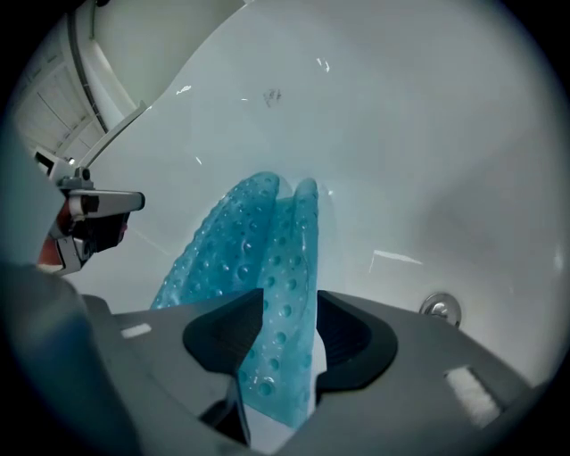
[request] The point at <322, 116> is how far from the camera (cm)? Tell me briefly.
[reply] Depth: 17.6 cm.
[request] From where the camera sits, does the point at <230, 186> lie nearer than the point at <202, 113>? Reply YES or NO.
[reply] NO.
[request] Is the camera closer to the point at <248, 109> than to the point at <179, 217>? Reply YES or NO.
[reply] YES.
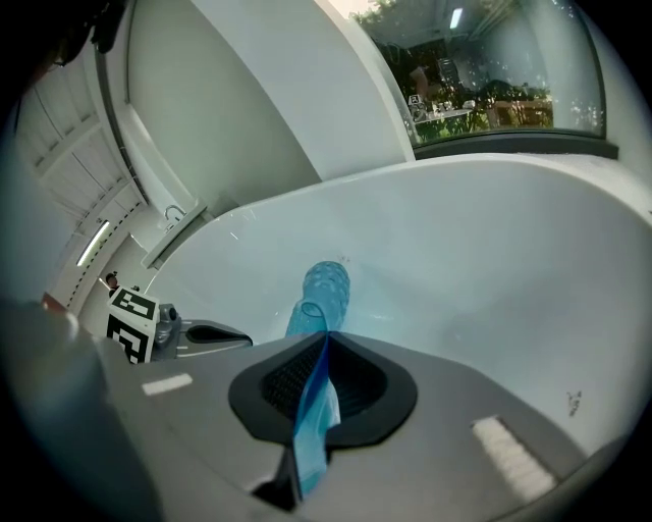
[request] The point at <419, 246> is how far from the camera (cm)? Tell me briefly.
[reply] Depth: 27.5 cm.
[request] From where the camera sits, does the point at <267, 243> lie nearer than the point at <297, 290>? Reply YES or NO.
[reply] YES.
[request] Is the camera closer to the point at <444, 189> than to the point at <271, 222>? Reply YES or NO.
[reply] YES.
